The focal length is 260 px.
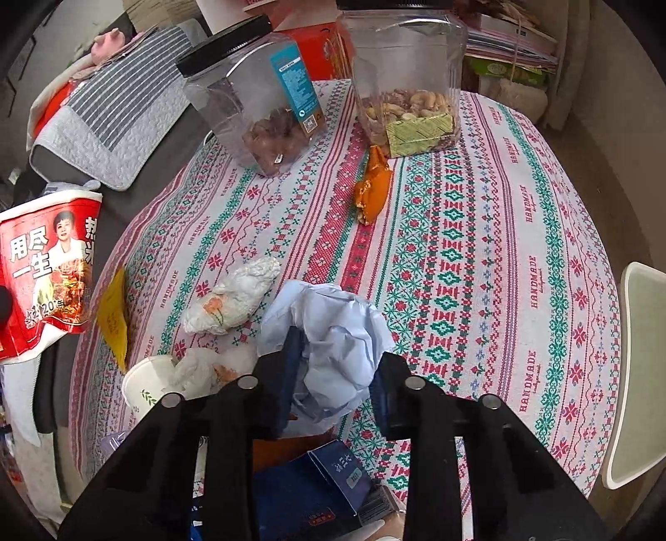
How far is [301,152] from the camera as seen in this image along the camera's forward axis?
0.247 m

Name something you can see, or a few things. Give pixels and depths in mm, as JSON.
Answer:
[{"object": "table", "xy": [500, 250], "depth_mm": 164}, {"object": "red-and-green patterned cloth", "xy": [479, 250], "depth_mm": 169}, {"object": "dark-blue box", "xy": [308, 487], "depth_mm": 85}, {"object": "orange foil wrapper", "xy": [373, 187], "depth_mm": 196}, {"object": "white paper cup", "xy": [144, 385], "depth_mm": 126}, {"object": "crumpled pale-blue paper wad", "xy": [333, 333], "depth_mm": 96}]

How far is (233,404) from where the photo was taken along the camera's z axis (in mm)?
66

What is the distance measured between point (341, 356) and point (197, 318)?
128 millimetres

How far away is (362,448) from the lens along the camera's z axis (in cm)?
13.4

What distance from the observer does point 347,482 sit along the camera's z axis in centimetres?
9.2

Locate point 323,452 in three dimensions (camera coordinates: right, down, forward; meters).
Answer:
(-0.005, 0.088, 0.103)

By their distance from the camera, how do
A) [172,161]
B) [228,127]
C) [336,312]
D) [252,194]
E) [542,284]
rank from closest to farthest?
1. [336,312]
2. [542,284]
3. [228,127]
4. [252,194]
5. [172,161]

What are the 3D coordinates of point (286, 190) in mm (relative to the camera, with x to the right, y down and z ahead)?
(-47, -80, 239)

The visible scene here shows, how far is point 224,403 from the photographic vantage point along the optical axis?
2.60 inches

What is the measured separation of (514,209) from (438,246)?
3.21 inches

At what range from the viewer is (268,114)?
19.8cm

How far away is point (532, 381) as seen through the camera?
0.397 feet

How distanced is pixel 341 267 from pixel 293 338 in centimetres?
9.4

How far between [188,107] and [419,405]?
977 millimetres

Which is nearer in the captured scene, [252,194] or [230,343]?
[230,343]

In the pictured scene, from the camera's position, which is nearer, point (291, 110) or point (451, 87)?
point (451, 87)

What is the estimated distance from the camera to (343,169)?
0.757ft
